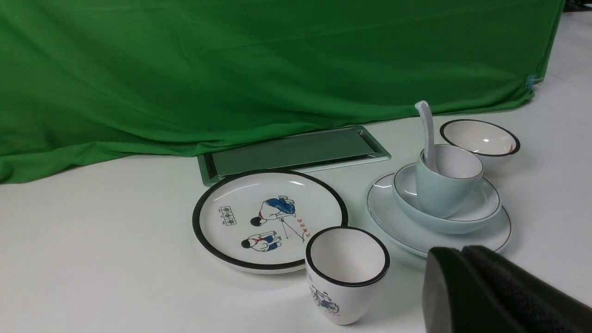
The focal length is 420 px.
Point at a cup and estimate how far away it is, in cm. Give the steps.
Pixel: (346, 258)
Opposite edges: (322, 313), (359, 229)
Apparent size = sqrt((359 - 322)^2 + (313 - 229)^2) = 92 px
Actual size: about 8.7 cm
Depth = focal length * actual size / apparent size = 420 * 8.7 / 92 = 39.7 cm
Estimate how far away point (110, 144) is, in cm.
63.5
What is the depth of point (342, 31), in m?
0.66
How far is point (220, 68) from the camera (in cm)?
63.2
